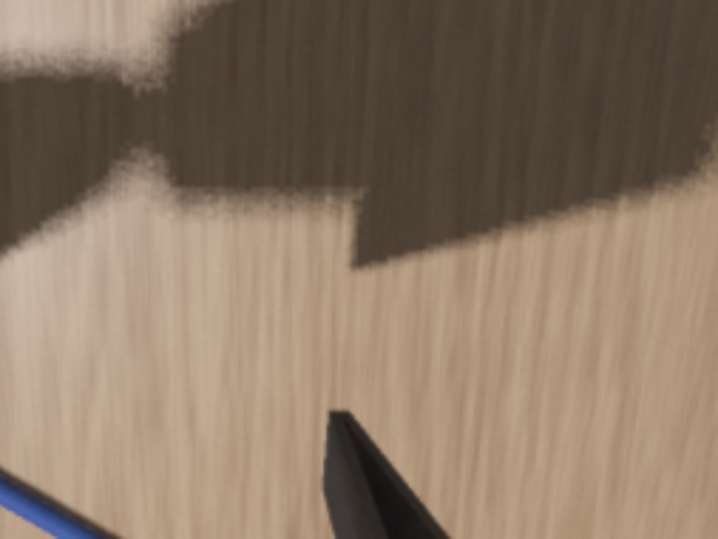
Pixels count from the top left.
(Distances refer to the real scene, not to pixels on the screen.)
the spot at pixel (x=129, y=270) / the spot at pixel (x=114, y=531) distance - 0.06 m
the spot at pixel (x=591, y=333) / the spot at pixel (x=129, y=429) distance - 0.09 m
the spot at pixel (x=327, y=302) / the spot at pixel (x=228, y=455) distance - 0.04 m
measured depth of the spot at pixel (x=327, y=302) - 0.18 m
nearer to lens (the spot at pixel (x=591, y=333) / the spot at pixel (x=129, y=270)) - the spot at pixel (x=129, y=270)
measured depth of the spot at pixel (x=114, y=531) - 0.19 m
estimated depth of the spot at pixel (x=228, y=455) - 0.19 m
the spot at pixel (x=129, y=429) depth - 0.18 m
